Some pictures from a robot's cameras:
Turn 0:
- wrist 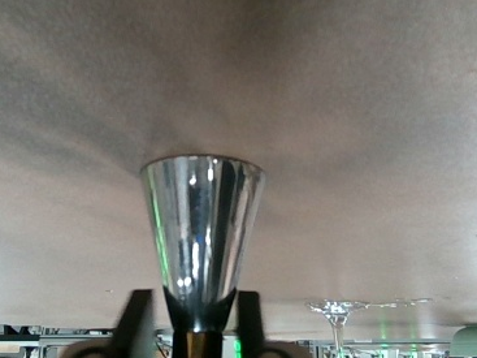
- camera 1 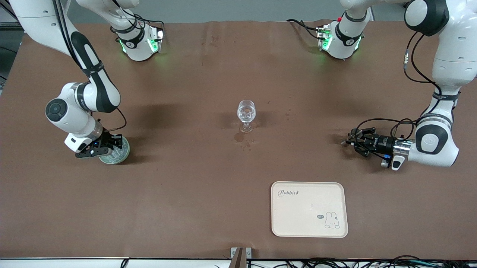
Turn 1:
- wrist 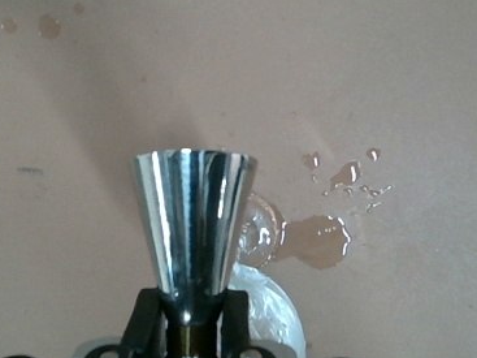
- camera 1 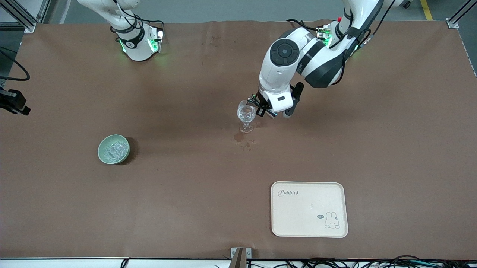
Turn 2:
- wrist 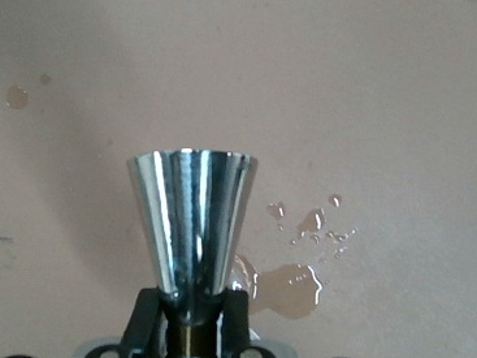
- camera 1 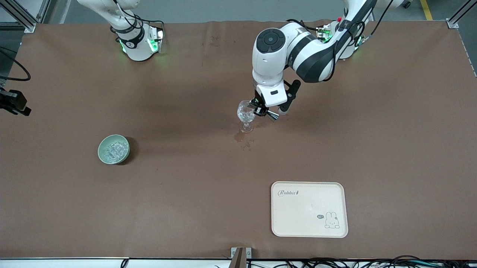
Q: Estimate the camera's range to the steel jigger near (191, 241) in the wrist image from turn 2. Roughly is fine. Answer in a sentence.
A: The steel jigger near (191, 241) in the wrist image from turn 2 lies at roughly 145 mm from the camera.
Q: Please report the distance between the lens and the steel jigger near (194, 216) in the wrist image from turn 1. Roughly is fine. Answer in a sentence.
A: The photo places the steel jigger near (194, 216) in the wrist image from turn 1 at a depth of 140 mm.
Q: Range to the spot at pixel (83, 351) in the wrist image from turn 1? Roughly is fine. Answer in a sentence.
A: The photo places the spot at pixel (83, 351) in the wrist image from turn 1 at a depth of 131 mm.
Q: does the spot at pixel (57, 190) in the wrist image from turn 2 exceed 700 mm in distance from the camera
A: no
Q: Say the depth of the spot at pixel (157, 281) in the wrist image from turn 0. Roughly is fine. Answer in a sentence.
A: As far as I can tell, the spot at pixel (157, 281) in the wrist image from turn 0 is 386 mm from the camera.
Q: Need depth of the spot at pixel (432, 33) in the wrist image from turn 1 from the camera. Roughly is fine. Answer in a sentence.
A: Looking through the camera, the spot at pixel (432, 33) in the wrist image from turn 1 is about 340 mm away.
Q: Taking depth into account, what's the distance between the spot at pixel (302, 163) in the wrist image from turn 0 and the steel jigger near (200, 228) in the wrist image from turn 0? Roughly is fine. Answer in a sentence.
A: In the real scene, the spot at pixel (302, 163) in the wrist image from turn 0 and the steel jigger near (200, 228) in the wrist image from turn 0 are separated by 35 mm, point to point.
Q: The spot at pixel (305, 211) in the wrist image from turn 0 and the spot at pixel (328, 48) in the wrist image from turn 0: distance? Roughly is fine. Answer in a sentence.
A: The spot at pixel (305, 211) in the wrist image from turn 0 and the spot at pixel (328, 48) in the wrist image from turn 0 are 115 mm apart.
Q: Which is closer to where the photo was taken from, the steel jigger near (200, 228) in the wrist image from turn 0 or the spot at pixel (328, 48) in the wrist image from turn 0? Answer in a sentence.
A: For the steel jigger near (200, 228) in the wrist image from turn 0 versus the spot at pixel (328, 48) in the wrist image from turn 0, closer to the camera is the spot at pixel (328, 48) in the wrist image from turn 0.
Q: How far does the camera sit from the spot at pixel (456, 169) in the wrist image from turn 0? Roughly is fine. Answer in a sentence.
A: The camera's distance to the spot at pixel (456, 169) in the wrist image from turn 0 comes out to 157 mm.
